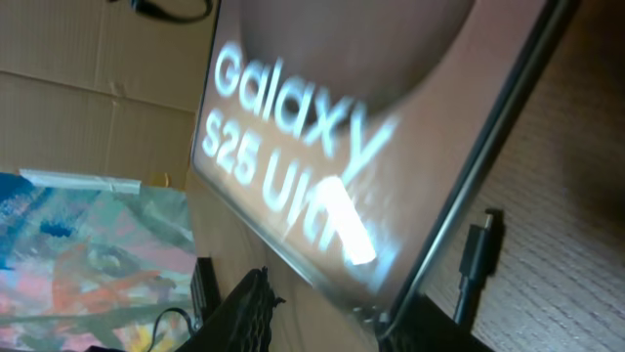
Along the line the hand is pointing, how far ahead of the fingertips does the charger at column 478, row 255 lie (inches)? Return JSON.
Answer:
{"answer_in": 1.6}
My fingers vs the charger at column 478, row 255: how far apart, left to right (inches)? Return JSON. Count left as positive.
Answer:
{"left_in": -2.9}
